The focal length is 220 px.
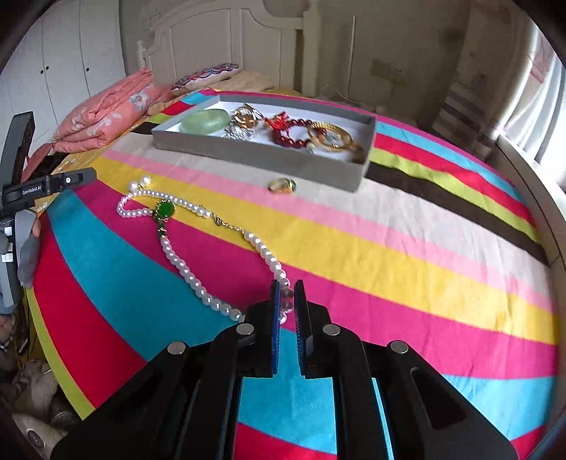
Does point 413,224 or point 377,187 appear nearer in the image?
point 413,224

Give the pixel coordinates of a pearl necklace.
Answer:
[184, 268]

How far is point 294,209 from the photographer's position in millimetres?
188

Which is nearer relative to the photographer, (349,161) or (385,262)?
(385,262)

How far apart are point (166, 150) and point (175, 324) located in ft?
0.832

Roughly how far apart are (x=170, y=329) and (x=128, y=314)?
0.129ft

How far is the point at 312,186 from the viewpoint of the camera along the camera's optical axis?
20.8 cm

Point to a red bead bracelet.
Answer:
(293, 136)

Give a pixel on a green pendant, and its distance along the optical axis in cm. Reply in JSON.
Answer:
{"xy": [165, 210], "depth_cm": 18.1}

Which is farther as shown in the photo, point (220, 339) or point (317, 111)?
point (317, 111)

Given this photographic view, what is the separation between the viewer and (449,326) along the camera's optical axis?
0.116 m

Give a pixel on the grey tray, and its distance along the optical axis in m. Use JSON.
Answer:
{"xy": [261, 155], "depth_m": 0.212}

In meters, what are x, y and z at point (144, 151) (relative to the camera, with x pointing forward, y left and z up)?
(0.275, 0.223, 0.132)

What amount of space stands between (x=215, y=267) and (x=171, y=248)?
0.044m

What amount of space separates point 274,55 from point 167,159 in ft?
3.435

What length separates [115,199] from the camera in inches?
7.98

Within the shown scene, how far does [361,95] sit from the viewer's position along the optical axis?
0.885 meters

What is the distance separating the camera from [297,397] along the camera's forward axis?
0.314 ft

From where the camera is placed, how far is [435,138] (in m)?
0.330

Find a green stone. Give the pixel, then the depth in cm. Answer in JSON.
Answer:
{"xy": [283, 185], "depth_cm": 20.6}

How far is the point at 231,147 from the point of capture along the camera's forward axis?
0.717ft

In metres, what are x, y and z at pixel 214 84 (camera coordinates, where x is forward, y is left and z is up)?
(0.803, 0.327, 0.699)
